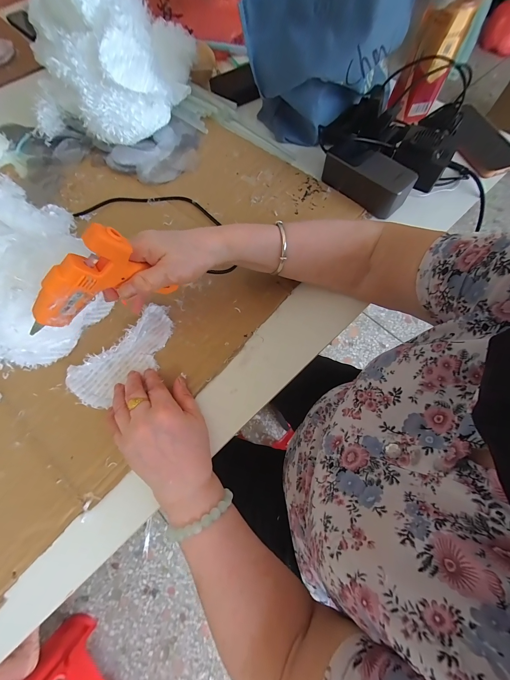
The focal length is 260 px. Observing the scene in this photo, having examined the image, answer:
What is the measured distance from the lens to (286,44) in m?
0.345

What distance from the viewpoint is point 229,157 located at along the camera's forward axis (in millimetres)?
463

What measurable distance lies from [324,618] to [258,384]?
0.219 meters

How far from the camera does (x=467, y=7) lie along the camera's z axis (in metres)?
0.349

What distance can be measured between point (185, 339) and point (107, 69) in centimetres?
42.8

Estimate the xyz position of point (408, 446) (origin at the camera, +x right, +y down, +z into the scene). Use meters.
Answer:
(0.134, 0.093, 0.230)

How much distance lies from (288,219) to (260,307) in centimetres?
16.4

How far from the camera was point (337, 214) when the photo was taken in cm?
41.5

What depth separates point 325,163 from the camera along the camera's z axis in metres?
0.415

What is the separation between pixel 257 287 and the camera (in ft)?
1.206

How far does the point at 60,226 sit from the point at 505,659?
0.574 meters

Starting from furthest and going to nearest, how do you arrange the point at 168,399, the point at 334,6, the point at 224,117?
the point at 224,117
the point at 334,6
the point at 168,399

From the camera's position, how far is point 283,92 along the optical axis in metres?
0.400

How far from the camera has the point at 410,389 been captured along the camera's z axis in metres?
0.244

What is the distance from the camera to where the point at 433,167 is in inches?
15.05

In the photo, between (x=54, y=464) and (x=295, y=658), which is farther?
(x=54, y=464)

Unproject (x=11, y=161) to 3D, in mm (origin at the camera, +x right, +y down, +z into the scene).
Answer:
(-457, -334, 494)

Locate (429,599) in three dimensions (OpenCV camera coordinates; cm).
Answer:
(9.7, 14.5, 14.7)

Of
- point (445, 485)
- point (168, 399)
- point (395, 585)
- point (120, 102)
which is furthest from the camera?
point (120, 102)

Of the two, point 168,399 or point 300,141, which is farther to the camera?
point 300,141

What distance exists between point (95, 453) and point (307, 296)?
1.062 ft

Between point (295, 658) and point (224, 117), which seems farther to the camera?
point (224, 117)

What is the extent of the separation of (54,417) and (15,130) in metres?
0.602
